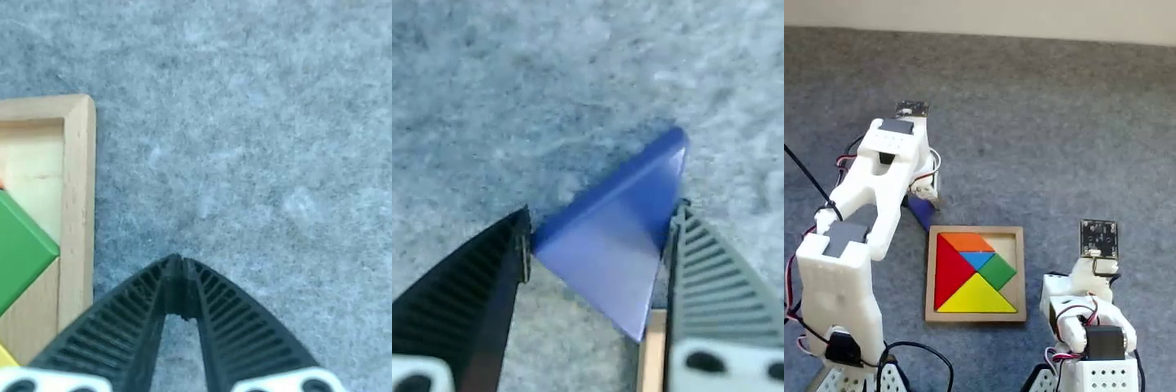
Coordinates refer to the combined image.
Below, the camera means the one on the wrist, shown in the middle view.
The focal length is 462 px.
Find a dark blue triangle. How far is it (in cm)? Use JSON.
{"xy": [611, 242], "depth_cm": 11.6}
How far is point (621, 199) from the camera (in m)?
0.110
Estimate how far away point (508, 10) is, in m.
0.097
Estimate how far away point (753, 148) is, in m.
0.110
